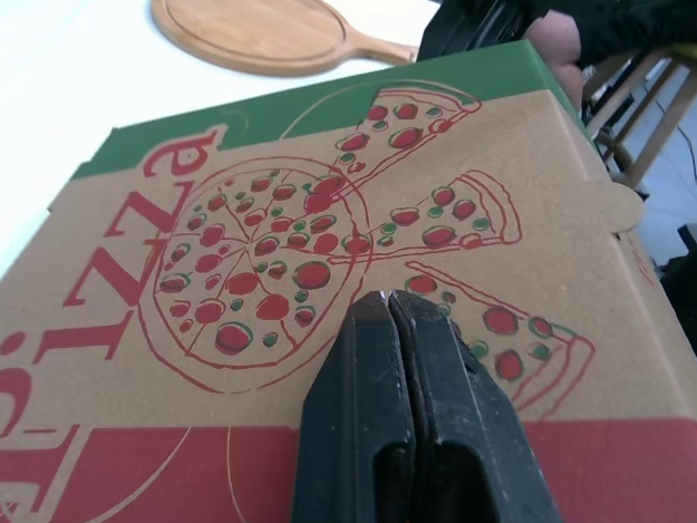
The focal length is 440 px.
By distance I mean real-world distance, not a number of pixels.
line length the spot at (84, 312) to the spot at (139, 393) - 1.8 in.
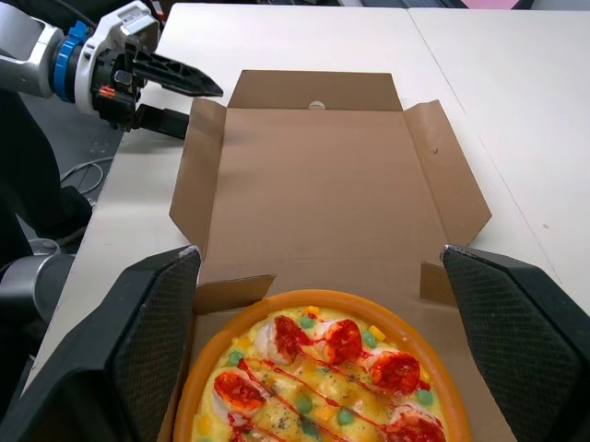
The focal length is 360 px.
line length the spot at (245, 88) to the spot at (128, 127) - 5.6 in.
